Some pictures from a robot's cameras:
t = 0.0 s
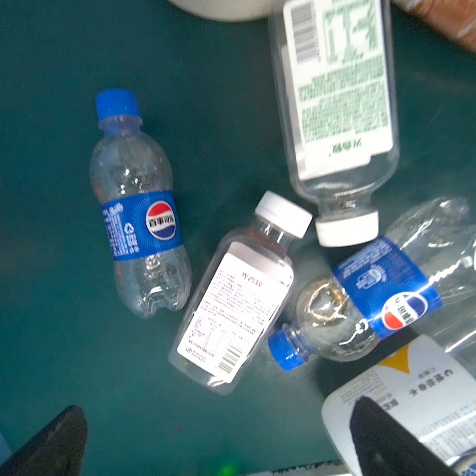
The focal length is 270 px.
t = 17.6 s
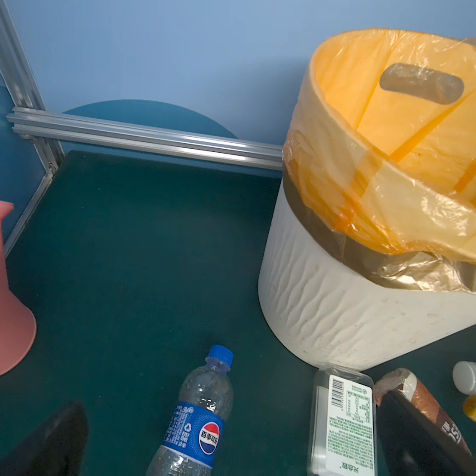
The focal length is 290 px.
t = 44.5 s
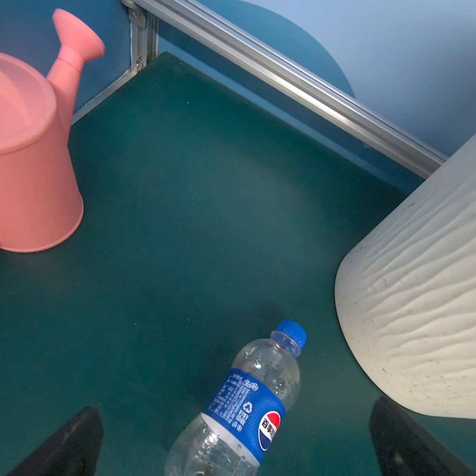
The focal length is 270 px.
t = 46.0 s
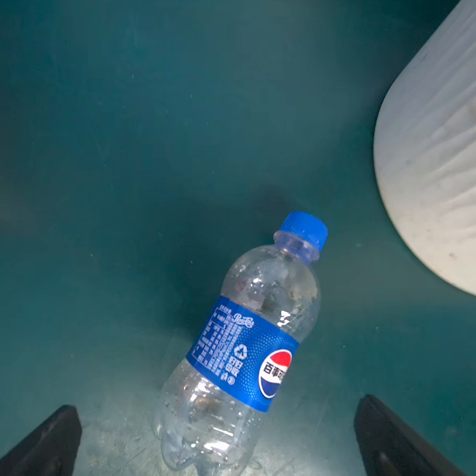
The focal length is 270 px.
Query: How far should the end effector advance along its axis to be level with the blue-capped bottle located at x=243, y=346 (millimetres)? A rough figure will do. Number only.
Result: 50
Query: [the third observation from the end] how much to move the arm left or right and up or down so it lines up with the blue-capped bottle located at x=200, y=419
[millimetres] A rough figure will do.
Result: 24 to the left and 193 down
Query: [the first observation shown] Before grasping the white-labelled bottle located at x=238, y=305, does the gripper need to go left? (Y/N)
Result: N
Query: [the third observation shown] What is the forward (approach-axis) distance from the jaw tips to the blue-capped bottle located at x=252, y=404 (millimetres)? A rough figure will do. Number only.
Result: 74
